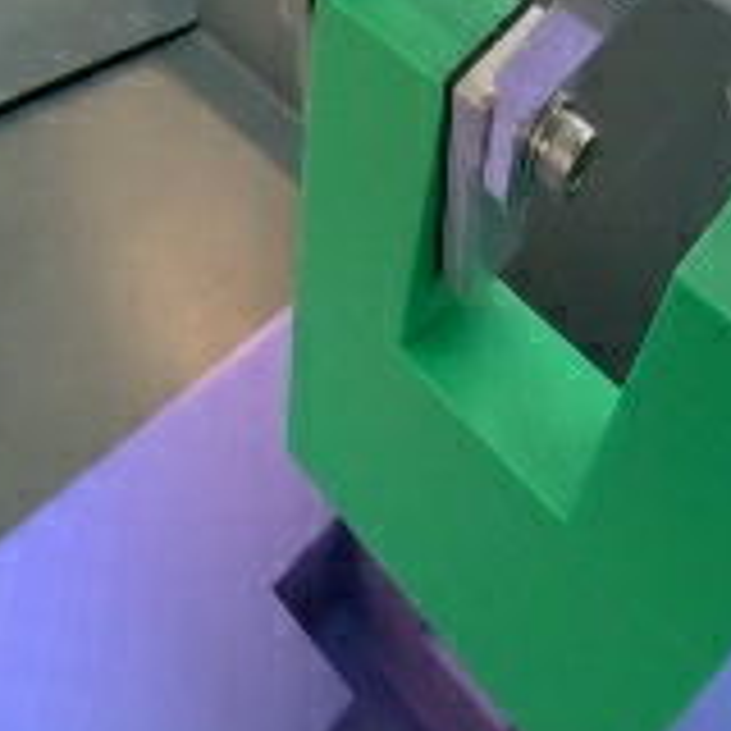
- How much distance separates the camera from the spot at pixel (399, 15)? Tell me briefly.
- Around 118 mm.
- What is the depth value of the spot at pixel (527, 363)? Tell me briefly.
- The depth is 145 mm.
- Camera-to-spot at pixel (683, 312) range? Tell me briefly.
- Around 96 mm.
